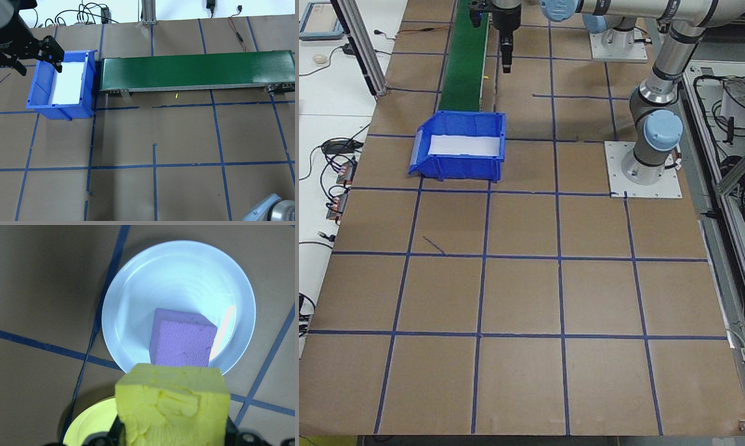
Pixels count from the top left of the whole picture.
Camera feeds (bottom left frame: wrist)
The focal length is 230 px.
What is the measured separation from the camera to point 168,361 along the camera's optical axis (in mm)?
237

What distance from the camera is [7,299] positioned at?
0.906ft

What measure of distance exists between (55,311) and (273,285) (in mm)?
275

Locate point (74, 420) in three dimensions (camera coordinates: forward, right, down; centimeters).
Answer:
(31.3, -9.8, 11.5)

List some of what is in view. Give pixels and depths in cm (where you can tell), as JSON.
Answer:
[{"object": "purple block", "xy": [182, 338], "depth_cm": 23.0}, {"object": "light blue plate", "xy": [142, 289], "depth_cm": 27.3}, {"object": "yellow plate", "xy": [85, 434]}, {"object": "yellow foam block", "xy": [171, 408], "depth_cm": 11.8}]

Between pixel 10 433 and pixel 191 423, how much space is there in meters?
0.32

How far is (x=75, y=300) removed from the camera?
27.9 centimetres

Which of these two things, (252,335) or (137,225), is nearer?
(137,225)

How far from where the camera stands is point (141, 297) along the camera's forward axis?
276 millimetres

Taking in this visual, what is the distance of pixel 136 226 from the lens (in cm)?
25.8

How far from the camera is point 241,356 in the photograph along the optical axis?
292 mm

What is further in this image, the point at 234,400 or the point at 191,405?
the point at 234,400

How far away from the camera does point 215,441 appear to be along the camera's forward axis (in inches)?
4.58

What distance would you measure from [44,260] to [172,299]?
15.7 cm

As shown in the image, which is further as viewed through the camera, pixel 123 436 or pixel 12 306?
pixel 12 306

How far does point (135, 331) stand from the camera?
0.944 ft

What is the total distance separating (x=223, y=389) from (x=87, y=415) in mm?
248

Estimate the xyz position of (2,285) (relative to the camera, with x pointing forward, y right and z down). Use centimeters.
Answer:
(27.1, -17.0, -5.9)
